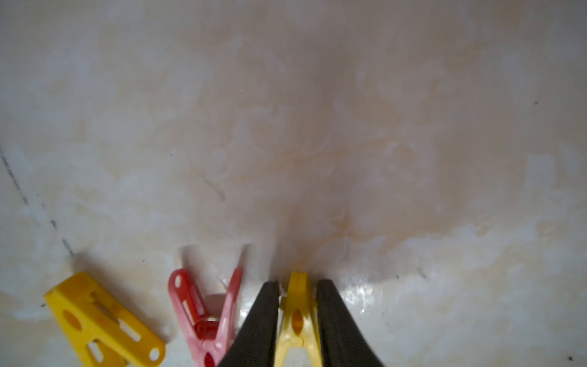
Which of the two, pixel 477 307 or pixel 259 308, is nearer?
pixel 259 308

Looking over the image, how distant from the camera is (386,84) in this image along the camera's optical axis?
0.08m

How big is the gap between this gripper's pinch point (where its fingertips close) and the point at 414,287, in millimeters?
55

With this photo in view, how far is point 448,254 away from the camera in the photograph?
3.64 inches

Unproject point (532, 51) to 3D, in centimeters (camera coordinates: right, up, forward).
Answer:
(9.0, 4.6, 7.7)

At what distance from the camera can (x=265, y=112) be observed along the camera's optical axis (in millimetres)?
83

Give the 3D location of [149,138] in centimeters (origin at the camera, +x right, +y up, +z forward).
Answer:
(-6.1, 1.6, 8.6)

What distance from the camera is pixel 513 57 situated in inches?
3.07

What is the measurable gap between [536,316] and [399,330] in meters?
0.06

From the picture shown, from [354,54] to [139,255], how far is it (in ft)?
0.41

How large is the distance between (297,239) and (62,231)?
0.354 ft

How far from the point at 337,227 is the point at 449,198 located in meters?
0.05

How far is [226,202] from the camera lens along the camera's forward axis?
0.296 ft

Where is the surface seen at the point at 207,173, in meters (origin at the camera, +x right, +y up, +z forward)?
(-0.037, 0.003, 0.088)

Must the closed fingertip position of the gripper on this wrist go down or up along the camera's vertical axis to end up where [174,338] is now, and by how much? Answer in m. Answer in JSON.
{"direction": "down", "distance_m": 0.024}

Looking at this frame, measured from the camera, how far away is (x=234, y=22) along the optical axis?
78 mm

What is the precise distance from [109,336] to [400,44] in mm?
169

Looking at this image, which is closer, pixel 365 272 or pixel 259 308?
pixel 259 308

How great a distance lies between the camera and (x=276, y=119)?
3.29 inches

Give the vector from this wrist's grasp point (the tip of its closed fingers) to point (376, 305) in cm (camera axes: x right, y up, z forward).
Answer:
(3.9, -0.4, 0.3)

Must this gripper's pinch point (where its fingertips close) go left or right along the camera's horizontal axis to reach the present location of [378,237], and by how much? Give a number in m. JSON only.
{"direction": "right", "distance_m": 0.037}

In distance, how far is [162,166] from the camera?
0.288 feet

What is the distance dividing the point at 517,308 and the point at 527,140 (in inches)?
2.89

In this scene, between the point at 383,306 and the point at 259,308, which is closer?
the point at 259,308

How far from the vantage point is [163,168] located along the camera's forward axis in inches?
3.46
